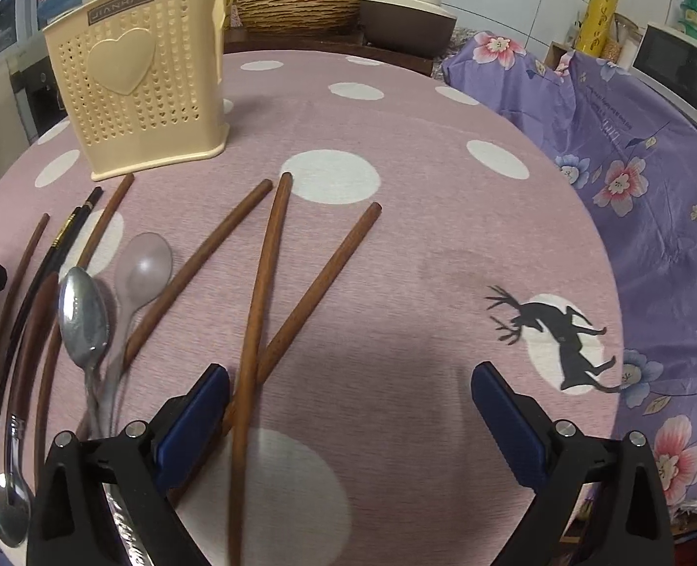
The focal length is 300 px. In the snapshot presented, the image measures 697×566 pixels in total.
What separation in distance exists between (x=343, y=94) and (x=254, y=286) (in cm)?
28.3

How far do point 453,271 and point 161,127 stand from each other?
22.9 cm

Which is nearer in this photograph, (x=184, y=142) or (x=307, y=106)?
(x=184, y=142)

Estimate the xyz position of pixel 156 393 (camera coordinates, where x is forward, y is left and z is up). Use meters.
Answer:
(0.106, 0.084, -0.048)

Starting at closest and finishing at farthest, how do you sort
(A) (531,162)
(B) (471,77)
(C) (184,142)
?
1. (C) (184,142)
2. (A) (531,162)
3. (B) (471,77)

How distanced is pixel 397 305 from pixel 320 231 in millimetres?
62

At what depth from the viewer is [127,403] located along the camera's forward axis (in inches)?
3.93

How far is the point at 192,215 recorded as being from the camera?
0.551 ft

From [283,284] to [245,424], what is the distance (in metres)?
0.07

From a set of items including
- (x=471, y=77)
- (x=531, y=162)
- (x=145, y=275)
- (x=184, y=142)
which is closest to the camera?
(x=145, y=275)

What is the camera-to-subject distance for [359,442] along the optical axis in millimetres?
108

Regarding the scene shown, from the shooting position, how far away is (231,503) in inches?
3.38

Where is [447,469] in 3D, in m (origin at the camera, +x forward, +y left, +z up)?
(0.103, -0.041, -0.078)

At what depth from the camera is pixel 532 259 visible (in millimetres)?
181

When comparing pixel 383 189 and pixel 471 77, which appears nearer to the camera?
pixel 383 189

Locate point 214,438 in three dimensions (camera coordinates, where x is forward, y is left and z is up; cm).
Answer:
(10.0, 5.4, -6.2)

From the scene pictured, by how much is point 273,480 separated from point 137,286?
0.364 feet

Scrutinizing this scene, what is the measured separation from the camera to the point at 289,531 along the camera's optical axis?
8.3cm

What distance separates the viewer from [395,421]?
0.11m

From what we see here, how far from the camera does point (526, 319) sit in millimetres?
151

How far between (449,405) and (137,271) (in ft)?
0.53

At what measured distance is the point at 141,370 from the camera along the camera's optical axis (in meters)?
0.11

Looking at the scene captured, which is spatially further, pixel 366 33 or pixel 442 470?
pixel 366 33
